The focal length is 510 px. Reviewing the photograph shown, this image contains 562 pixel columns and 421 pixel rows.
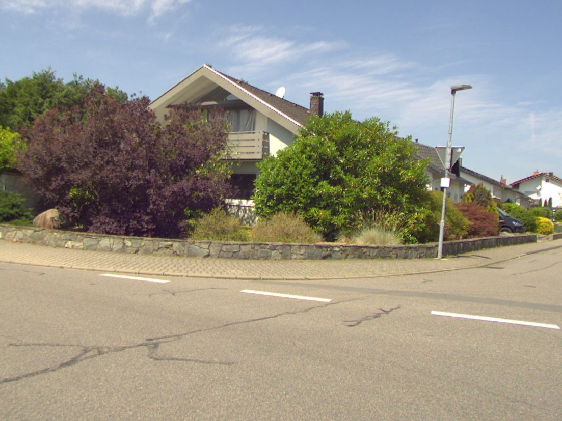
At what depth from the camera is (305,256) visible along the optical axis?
13248 mm

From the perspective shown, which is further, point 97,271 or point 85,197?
point 85,197

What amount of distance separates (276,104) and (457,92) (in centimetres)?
993

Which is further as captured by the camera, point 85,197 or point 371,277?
point 85,197

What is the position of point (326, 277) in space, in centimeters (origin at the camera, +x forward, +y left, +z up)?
(1107, -95, -139)

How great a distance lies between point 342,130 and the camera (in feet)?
59.6

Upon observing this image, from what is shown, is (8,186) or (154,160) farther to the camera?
(8,186)

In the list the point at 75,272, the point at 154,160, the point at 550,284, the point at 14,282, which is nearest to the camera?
the point at 14,282

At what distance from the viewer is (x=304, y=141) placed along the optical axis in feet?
62.0

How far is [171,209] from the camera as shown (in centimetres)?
1357

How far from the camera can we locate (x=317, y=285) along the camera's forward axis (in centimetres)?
943

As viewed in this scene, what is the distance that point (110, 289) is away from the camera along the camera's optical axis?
762 cm

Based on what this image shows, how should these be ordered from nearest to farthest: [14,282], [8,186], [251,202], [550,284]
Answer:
[14,282] → [550,284] → [8,186] → [251,202]

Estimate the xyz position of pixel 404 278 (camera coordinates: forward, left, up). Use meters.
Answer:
(11.24, -2.57, -1.39)

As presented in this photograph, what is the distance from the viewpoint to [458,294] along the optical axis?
9101mm

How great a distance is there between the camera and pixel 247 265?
1155 cm

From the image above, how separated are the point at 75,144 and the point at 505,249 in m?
16.1

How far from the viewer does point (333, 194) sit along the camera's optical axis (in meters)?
17.8

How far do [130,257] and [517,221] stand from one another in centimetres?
2696

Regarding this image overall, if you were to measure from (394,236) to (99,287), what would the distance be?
10.9 metres

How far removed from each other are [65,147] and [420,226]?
463 inches

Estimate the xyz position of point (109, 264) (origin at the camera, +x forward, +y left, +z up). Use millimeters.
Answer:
(10542, 3696, -1124)

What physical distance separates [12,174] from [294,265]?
10.8 m
